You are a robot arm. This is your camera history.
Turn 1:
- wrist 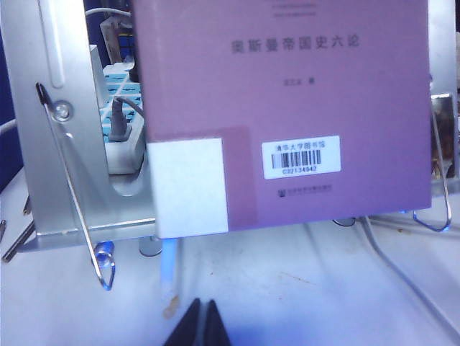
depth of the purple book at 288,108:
0.156 m
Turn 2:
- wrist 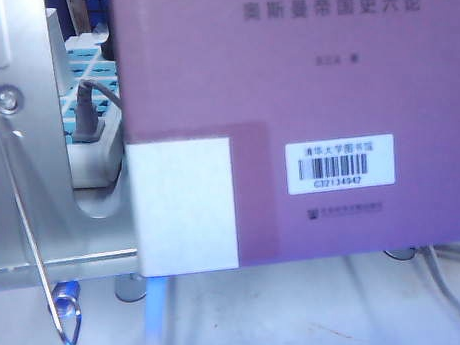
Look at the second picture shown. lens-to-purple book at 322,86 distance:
0.156 m
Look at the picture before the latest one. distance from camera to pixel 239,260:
0.257 m
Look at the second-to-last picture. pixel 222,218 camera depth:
0.157 m
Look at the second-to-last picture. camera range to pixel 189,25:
0.146 m
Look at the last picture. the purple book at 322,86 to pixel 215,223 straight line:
0.060 m
